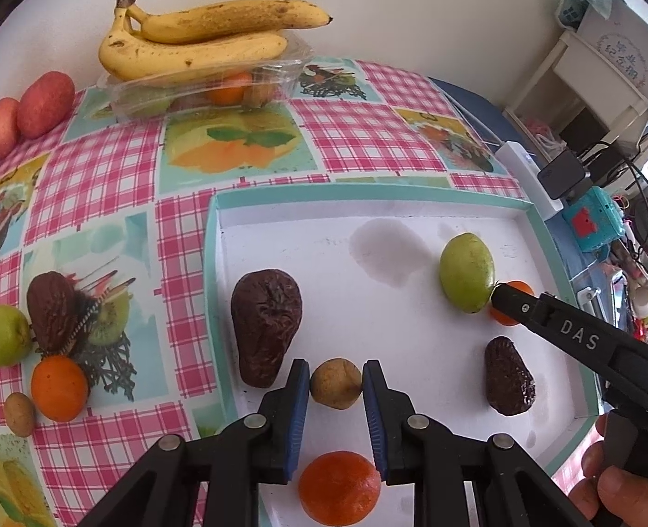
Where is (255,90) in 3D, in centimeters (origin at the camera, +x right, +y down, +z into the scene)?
(-6.1, -15.4, 21.2)

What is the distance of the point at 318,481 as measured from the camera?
0.093 meters

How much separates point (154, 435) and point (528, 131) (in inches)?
27.83

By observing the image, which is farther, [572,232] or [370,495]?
[572,232]

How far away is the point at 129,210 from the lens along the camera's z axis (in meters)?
0.155

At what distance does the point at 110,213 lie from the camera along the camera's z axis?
15.0cm

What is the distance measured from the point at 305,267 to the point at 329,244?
2.3cm

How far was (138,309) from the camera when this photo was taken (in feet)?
0.441

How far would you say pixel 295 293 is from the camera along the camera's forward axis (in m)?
0.130

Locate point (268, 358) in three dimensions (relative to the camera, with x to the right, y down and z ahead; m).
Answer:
(-0.025, 0.042, 0.121)

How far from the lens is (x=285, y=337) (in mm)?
124

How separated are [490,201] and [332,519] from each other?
253 mm

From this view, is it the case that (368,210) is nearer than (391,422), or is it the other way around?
(391,422)

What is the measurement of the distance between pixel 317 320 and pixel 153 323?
9.3 centimetres

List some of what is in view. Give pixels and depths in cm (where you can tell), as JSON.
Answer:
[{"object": "green fruit", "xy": [3, 336]}, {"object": "big dark wrinkled fruit", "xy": [266, 325], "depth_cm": 11.9}, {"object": "smaller dark fruit", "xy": [509, 376], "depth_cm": 13.8}, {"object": "small brown fruit", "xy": [336, 383], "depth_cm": 10.9}, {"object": "white tray", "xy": [374, 207], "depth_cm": 19.0}]

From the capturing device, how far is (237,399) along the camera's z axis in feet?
0.384

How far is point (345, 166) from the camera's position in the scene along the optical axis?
0.687 ft

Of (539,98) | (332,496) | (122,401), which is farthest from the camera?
(539,98)
